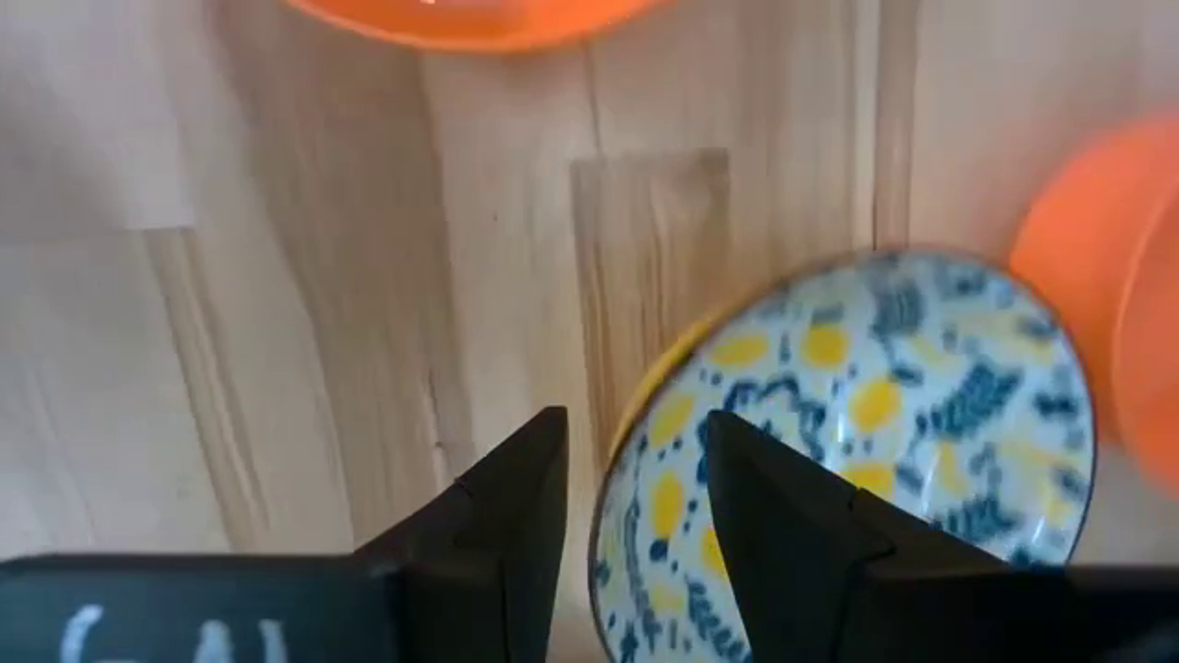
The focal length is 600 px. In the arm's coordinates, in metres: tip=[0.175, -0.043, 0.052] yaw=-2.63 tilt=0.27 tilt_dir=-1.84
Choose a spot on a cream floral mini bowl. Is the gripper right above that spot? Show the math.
Cream floral mini bowl: pixel (894, 361)
Where the gripper would land: (591, 374)
Error right in the picture ≈ 0.074 m
Error up in the picture ≈ 0.007 m
Picture right, in the arm's axes = (cos(yaw), sin(yaw)) = (cos(-2.63), sin(-2.63)) = (-0.872, -0.490)
Picture up, in the arm's axes = (-sin(yaw), cos(yaw)) = (0.490, -0.872)
Move = error right × picture right + error up × picture up = 0.074 × (-0.872, -0.490) + 0.007 × (0.490, -0.872) = (-0.061, -0.042) m
Goal = tip + move = (0.175, -0.043) + (-0.061, -0.042) = (0.114, -0.085) m
Length of the move = √((-0.061)² + (-0.042)²) = 0.074 m
Lined up (within 0.02 m)? 0.074 ≥ 0.02, so no
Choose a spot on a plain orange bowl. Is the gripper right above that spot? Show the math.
Plain orange bowl: pixel (428, 28)
Where the gripper would land: (591, 374)
Error right in the picture ≈ -0.039 m
Error up in the picture ≈ 0.083 m
Picture right, in the arm's axes = (cos(yaw), sin(yaw)) = (cos(-2.63), sin(-2.63)) = (-0.872, -0.490)
Picture up, in the arm's axes = (-sin(yaw), cos(yaw)) = (0.490, -0.872)
Move = error right × picture right + error up × picture up = -0.039 × (-0.872, -0.490) + 0.083 × (0.490, -0.872) = (0.075, -0.053) m
Goal = tip + move = (0.175, -0.043) + (0.075, -0.053) = (0.250, -0.096) m
Length of the move = √(0.075² + (-0.053)²) = 0.092 m
Lined up (within 0.02 m)? 0.092 ≥ 0.02, so no
